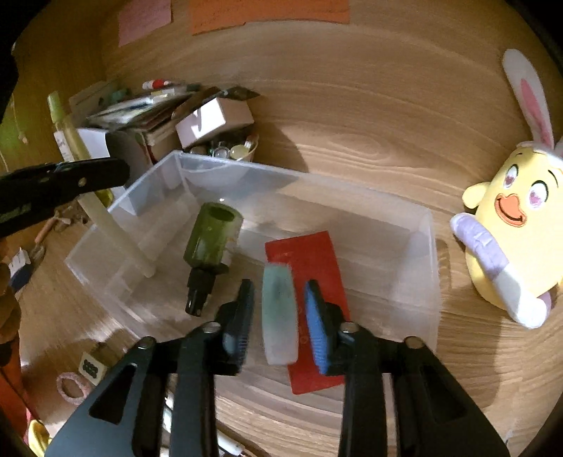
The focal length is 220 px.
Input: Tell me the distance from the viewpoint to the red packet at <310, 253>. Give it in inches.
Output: The camera is 6.9in from the red packet at <310, 253>.
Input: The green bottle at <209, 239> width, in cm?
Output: 3.7cm, roughly.
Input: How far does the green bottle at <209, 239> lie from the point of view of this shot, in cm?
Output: 16.4cm from the camera.
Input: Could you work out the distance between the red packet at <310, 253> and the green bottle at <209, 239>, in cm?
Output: Close to 8.1cm.
